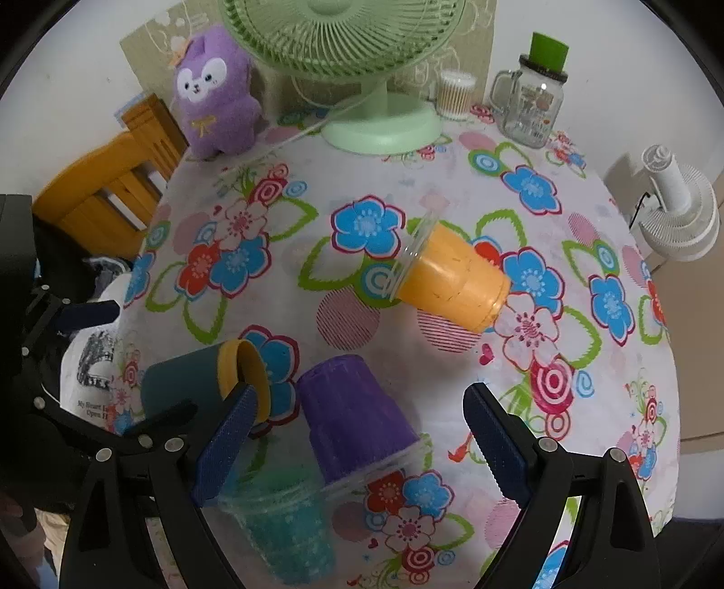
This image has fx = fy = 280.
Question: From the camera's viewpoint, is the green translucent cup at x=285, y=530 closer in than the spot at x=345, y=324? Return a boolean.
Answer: True

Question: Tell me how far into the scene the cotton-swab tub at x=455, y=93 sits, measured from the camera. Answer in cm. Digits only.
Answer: 29.9

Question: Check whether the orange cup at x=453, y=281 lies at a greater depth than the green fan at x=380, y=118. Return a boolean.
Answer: False

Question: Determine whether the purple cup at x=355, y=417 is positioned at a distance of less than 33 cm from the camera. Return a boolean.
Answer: True

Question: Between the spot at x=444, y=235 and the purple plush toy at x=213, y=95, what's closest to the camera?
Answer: spot at x=444, y=235

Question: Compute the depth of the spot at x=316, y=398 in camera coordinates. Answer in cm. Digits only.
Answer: 16.1

